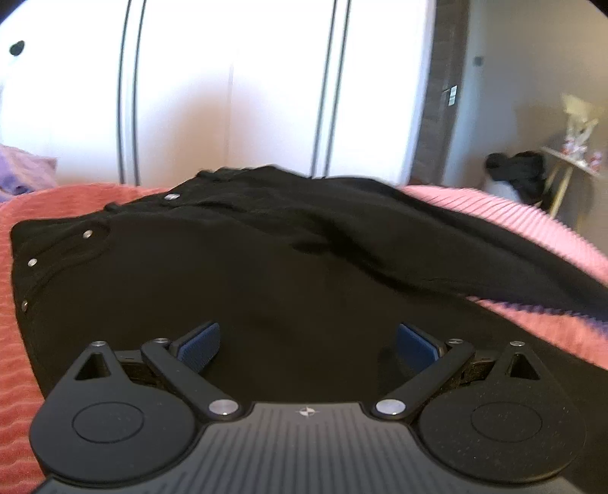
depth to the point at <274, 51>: 34.2 in.
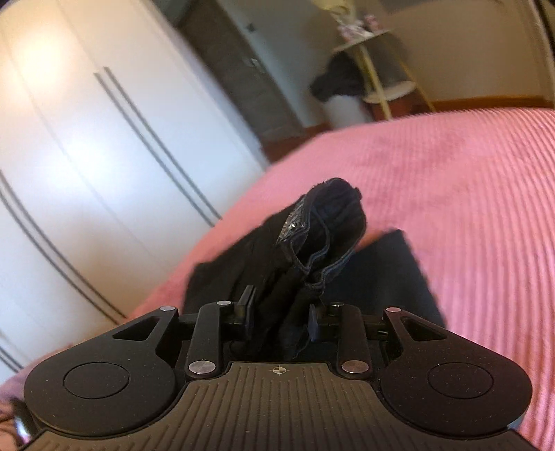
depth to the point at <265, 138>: 120.7 in.
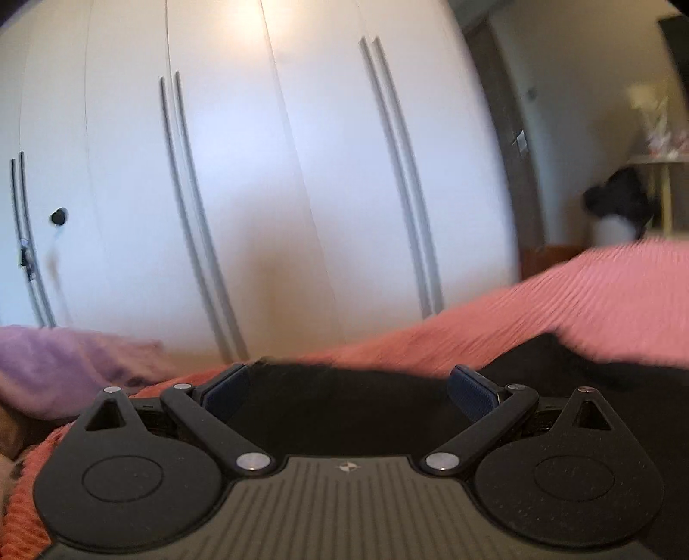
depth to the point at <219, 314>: 44.1 in.
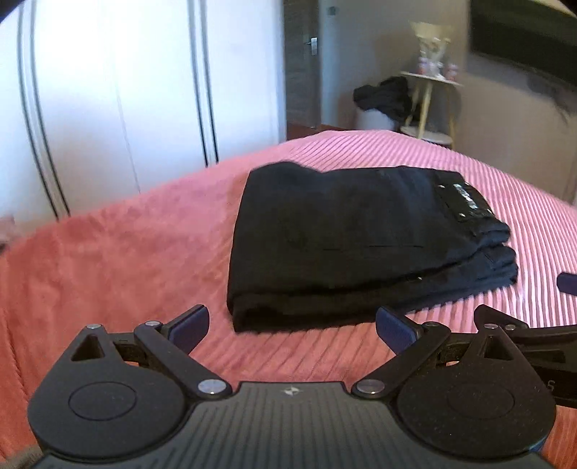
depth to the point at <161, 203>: 15.5 in.
